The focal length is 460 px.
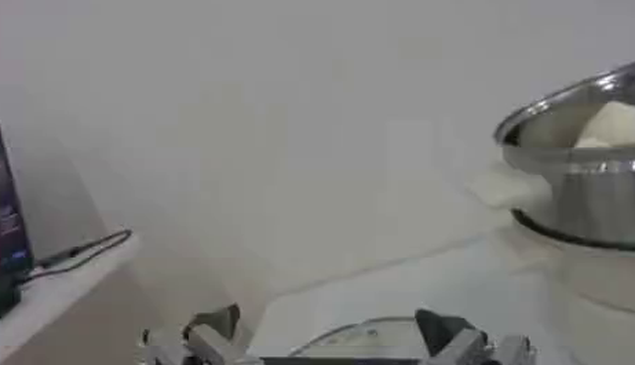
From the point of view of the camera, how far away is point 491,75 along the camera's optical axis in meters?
0.67

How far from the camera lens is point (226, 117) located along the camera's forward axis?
754 millimetres

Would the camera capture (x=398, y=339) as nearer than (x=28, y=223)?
Yes

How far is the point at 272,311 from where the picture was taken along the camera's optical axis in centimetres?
76.8

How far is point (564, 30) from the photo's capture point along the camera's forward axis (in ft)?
2.09

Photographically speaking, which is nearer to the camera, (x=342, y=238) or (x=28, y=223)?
(x=342, y=238)

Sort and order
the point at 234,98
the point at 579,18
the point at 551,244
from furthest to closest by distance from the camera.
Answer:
the point at 234,98 → the point at 579,18 → the point at 551,244

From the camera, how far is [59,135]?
2.648ft

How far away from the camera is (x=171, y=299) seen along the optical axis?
86.2 cm

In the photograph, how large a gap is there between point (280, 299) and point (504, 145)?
1.745 feet

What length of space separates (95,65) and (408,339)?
2.160 feet

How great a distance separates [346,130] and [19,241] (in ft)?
1.77

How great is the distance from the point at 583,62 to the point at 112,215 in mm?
807

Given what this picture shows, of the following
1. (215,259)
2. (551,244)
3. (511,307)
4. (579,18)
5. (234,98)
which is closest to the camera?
(551,244)

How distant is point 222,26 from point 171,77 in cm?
12.1

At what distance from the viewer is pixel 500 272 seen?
622mm

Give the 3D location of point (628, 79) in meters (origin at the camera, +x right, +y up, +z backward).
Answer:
(0.326, 0.108, -0.486)

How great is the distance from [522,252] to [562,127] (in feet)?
0.59

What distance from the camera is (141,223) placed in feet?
2.72

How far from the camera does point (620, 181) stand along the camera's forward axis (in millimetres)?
291

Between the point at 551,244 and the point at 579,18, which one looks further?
the point at 579,18

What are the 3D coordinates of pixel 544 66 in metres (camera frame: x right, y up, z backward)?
(0.322, 0.164, -0.657)

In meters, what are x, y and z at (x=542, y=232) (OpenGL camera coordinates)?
(0.181, -0.040, -0.368)
